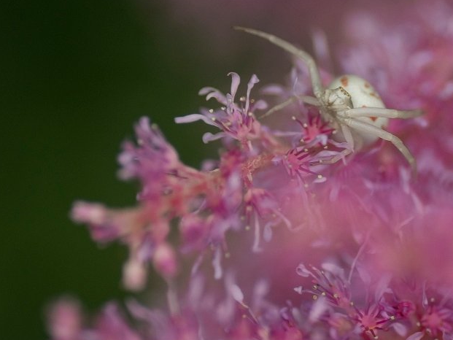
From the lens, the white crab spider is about 0.074 m away.
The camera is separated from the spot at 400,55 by 0.086 m.
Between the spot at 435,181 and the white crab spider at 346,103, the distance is 0.009 m.
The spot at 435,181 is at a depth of 0.075 m.
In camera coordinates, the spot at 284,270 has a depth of 0.080 m.
